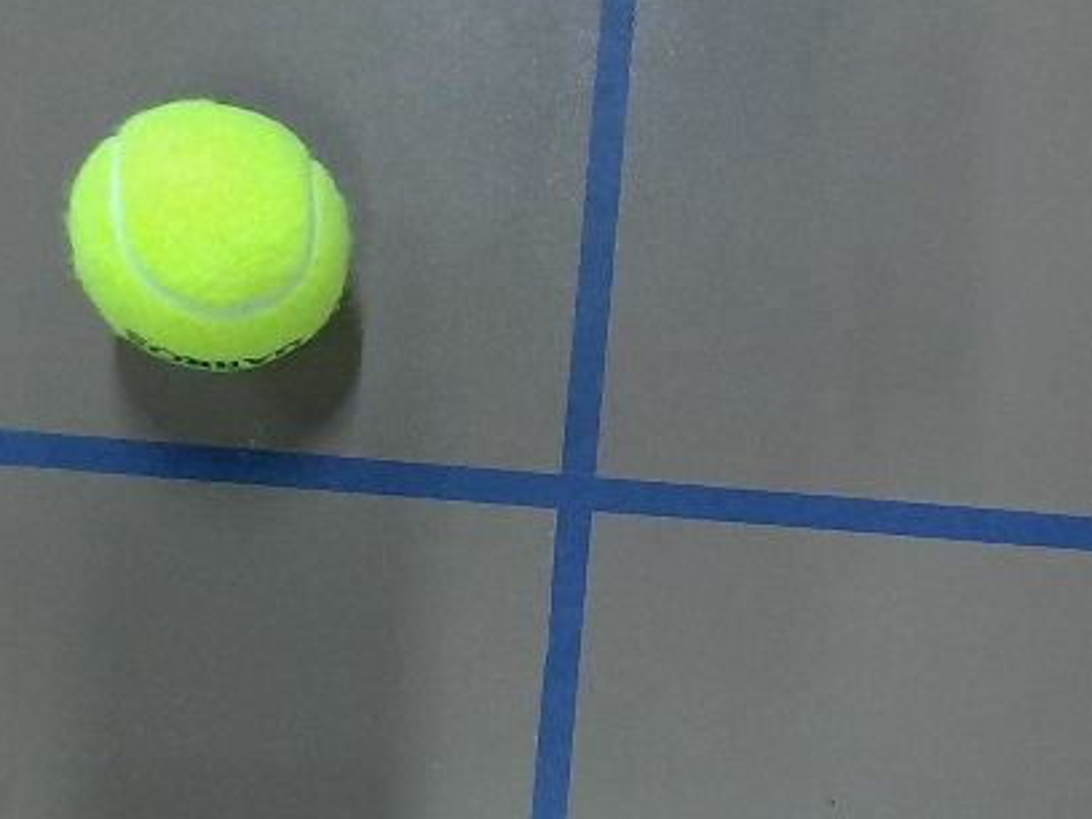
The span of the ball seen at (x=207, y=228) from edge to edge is 7cm.
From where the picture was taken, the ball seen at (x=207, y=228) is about 29cm away.
